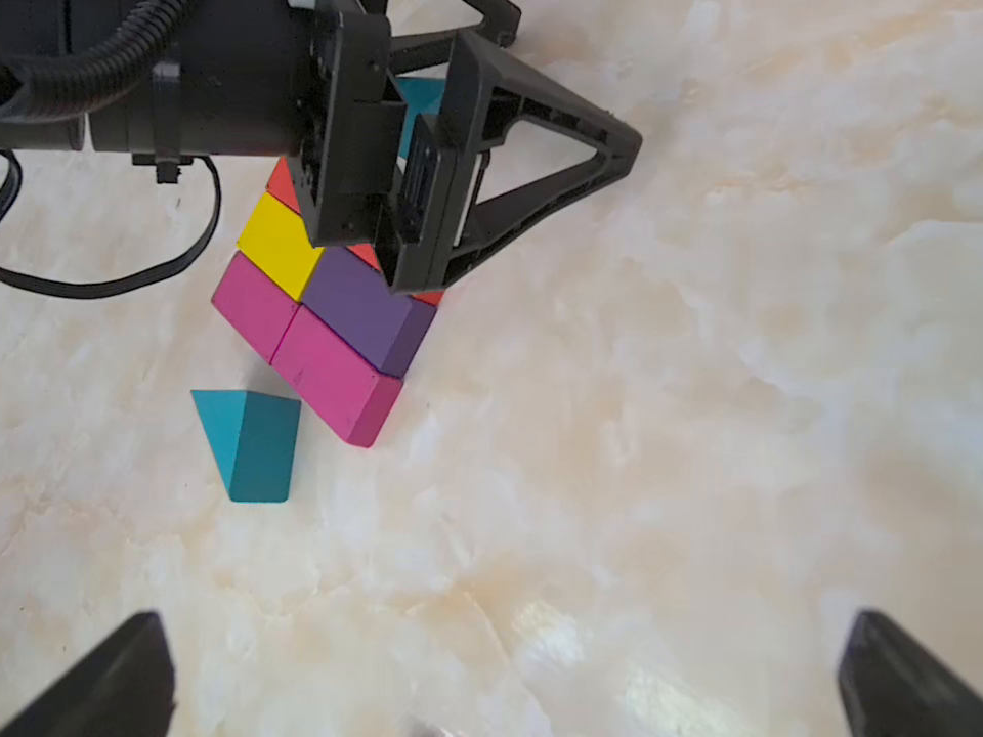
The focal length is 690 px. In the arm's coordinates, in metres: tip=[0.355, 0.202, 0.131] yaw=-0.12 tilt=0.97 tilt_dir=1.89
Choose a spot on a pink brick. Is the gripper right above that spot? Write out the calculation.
Pink brick: at (345, 390)
Going straight down, the gripper lands at: (736, 616)
Gap right in the image ≈ -0.141 m
Gap up in the image ≈ 0.071 m
Image right, in the arm's axes = (cos(yaw), sin(yaw)) = (cos(-0.12), sin(-0.12)) = (0.993, -0.120)
Image up, in the arm's axes = (-sin(yaw), cos(yaw)) = (0.120, 0.993)
Move = gap right × image right + gap up × image up = -0.141 × (0.993, -0.120) + 0.071 × (0.120, 0.993) = (-0.131, 0.087) m
Goal = tip + move = (0.355, 0.202) + (-0.131, 0.087) = (0.224, 0.289) m
Distance to move = √((-0.131)² + 0.087²) = 0.157 m
Lined up (within 0.02 m)? 0.157 ≥ 0.02, so no
